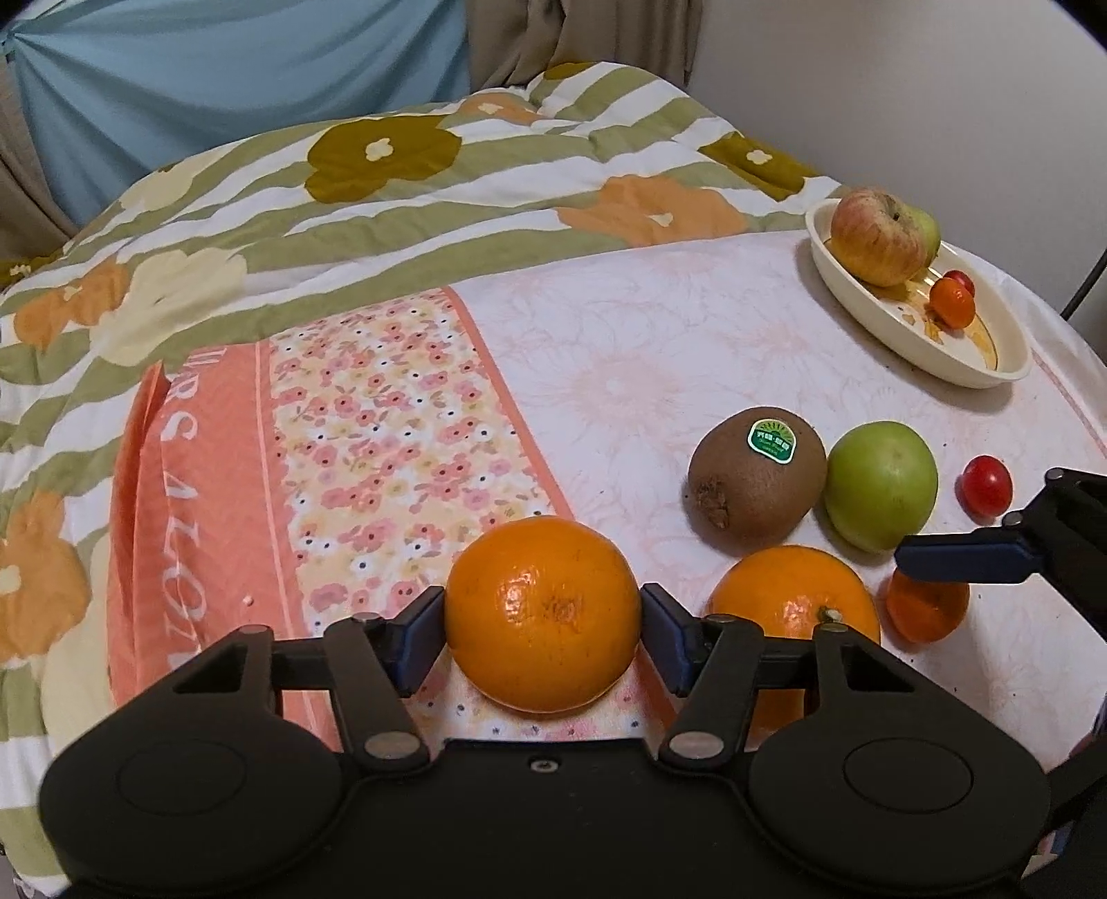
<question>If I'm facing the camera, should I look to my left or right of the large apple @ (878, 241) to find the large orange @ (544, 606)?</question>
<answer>Right.</answer>
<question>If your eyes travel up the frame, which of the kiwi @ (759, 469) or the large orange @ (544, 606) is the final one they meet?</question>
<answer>The kiwi.</answer>
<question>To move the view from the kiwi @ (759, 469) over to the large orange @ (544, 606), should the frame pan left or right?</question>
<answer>Left.</answer>
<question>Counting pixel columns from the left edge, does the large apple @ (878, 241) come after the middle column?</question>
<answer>Yes.</answer>
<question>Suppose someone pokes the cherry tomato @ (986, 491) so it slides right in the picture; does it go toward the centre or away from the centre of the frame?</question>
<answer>Away from the centre.</answer>
